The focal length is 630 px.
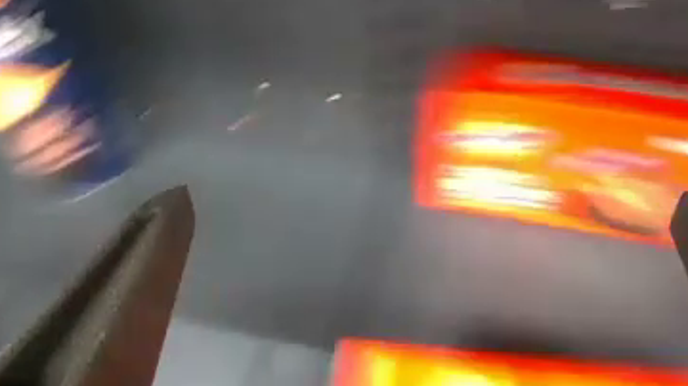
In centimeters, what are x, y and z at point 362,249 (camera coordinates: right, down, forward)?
(1.4, 3.9, 42.9)

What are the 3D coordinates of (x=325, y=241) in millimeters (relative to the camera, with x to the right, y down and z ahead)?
(-11, 34, 439)

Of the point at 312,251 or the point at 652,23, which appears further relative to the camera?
the point at 312,251

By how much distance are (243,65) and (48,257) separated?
194 millimetres

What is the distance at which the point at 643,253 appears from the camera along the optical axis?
387 millimetres

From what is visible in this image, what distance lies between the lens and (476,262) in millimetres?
401

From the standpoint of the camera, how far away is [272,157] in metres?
0.493

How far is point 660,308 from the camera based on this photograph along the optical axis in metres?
0.359

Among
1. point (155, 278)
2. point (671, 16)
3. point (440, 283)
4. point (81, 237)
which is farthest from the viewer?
point (81, 237)

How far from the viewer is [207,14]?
0.459 meters

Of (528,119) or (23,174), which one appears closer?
(528,119)

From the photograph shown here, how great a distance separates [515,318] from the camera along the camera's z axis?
1.217 ft

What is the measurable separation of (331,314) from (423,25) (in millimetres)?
195

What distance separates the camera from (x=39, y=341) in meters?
0.084

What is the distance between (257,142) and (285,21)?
101 mm

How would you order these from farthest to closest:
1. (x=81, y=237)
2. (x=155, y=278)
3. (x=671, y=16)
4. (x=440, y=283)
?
(x=81, y=237)
(x=440, y=283)
(x=671, y=16)
(x=155, y=278)

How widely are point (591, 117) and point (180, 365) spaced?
28.1 cm

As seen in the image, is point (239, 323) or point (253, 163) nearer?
point (239, 323)

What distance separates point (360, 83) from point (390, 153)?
5.6 centimetres

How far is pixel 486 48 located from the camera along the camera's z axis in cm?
39.5

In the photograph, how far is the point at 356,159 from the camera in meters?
0.468

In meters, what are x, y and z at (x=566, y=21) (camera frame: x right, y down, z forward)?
(0.130, -0.099, 0.359)
